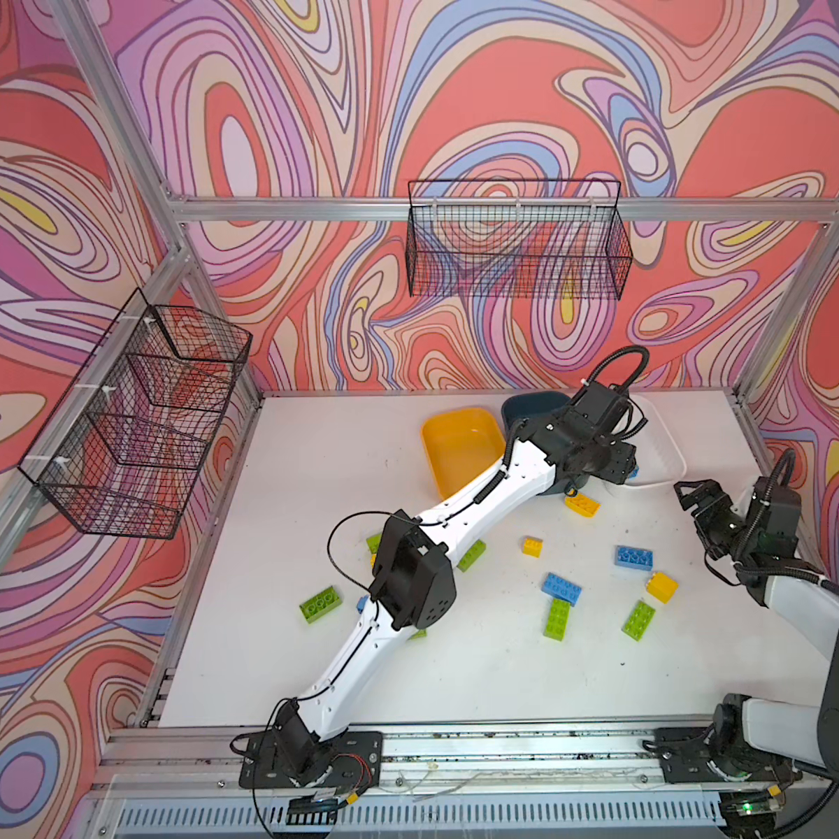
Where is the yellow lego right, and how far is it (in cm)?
(661, 586), 90.9 cm
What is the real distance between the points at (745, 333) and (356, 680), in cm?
108.9
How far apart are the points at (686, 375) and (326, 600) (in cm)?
97.9
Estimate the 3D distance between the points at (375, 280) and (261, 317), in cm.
27.8
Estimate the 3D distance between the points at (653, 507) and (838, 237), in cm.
61.4
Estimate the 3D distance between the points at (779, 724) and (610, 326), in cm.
82.7
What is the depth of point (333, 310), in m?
1.120
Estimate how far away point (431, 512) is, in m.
0.591
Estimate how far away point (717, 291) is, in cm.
109.4
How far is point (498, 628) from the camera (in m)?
0.878
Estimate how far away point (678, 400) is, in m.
1.277
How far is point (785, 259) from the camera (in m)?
1.034
